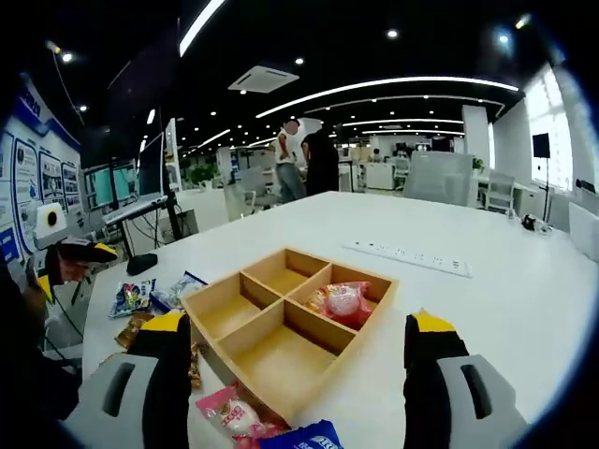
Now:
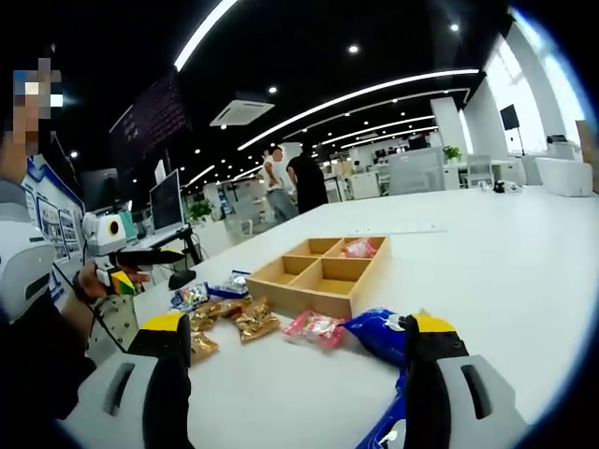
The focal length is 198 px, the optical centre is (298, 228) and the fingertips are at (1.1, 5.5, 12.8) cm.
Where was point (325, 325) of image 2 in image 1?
[245, 427]
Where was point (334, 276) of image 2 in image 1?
[300, 327]
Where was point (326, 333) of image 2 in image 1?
[242, 439]
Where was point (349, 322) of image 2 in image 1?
[278, 436]
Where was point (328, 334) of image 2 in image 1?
[244, 441]
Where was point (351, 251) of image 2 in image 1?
[333, 301]
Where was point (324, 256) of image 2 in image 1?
[290, 297]
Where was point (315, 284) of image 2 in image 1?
[267, 334]
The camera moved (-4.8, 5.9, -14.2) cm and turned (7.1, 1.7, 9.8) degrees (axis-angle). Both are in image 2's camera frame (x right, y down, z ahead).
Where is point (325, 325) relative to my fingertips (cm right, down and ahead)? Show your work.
In image 1: (245, 427)
Lens distortion: too large to triangulate
Depth ≈ 21.0 cm
Right of the camera ≈ 3.2 cm
Down from the camera ≈ 11.5 cm
From the fingertips = (right, down, depth) - fingertips = (3.2, 11.5, 21.0) - (1.1, 5.5, 12.8) = (2.1, 6.0, 8.2) cm
Between the fingers? no
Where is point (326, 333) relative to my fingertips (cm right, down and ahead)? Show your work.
In image 1: (242, 439)
Lens distortion: too large to triangulate
Depth ≈ 20.0 cm
Right of the camera ≈ 3.2 cm
Down from the camera ≈ 12.0 cm
From the fingertips = (right, down, depth) - fingertips = (3.2, 12.0, 20.0) - (1.1, 5.5, 12.8) = (2.1, 6.5, 7.2) cm
Between the fingers? no
